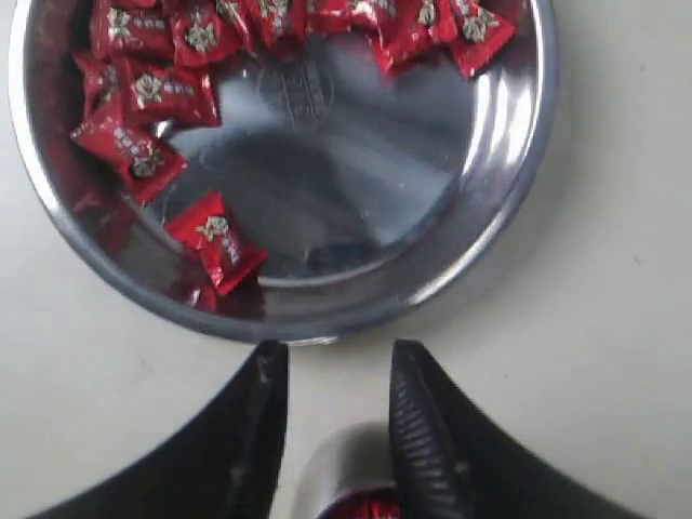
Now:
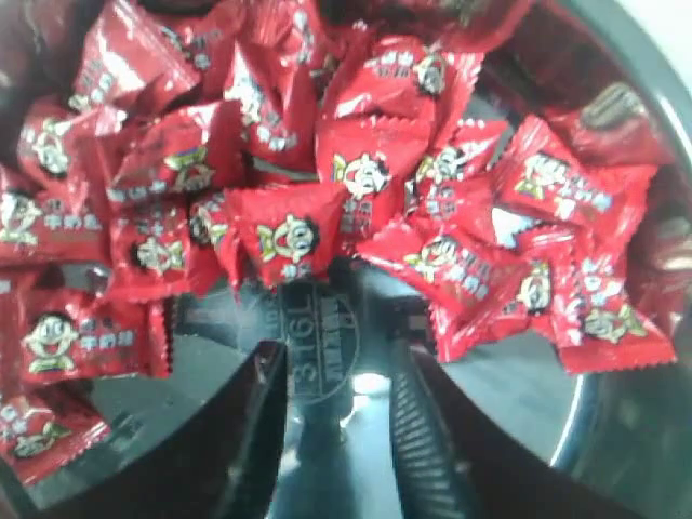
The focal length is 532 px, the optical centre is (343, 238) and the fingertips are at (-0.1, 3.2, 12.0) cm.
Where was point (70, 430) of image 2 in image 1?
[164, 161]
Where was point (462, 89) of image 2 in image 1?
out of view
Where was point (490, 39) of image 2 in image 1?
out of view
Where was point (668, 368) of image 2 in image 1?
[515, 40]
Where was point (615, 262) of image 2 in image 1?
out of view
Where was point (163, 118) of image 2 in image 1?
out of view
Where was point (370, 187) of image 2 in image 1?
out of view
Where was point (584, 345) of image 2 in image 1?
[467, 47]
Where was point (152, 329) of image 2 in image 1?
[204, 89]
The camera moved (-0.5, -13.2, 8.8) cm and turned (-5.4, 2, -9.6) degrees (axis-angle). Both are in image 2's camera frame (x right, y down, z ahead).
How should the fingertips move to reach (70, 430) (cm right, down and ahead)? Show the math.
In image 1: (164, 161)
Lens distortion: small
Without the rotation = (164, 161) rotated by (5.4, -2, 9.6) degrees = (159, 76)
Disparity in y = 76 − 430 = -354 px
Pixels from centre = 76 − 238 = -162 px
Depth = (focal length × move down − pixels from centre × move ahead) ÷ disparity = (532 × (-13.2) − (-162) × 8.8) ÷ (-354) = (-7022.4 − (-1425.6)) ÷ (-354) = -5596.8 ÷ (-354) = 15.8 cm
Right of the camera = (x − centre x) × depth ÷ focal length = (70 − 343) × 15.8 ÷ 532 = -8.1 cm
Down from the camera = (y − centre y) × depth ÷ focal length = (430 − 238) × 15.8 ÷ 532 = 5.7 cm
Offset = (right, down, depth) − fingertips = (-8.1, 5.7, 15.8) − (-0.1, 3.2, 12.0) = (-8.0, 2.5, 3.8) cm
Would the fingertips close on that exact spot? no
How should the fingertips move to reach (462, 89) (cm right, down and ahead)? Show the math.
In image 1: out of view, so can't triangulate
Estimated depth ≈ 15.1 cm
Right of the camera = (x − centre x) × depth ÷ focal length = (462 − 343) × 15.1 ÷ 532 = 3.4 cm
Down from the camera = (y − centre y) × depth ÷ focal length = (89 − 238) × 15.1 ÷ 532 = -4.2 cm
Offset = (right, down, depth) − fingertips = (3.4, -4.2, 15.1) − (-0.1, 3.2, 12.0) = (3.5, -7.4, 3.1) cm
Would the fingertips close on that exact spot? no
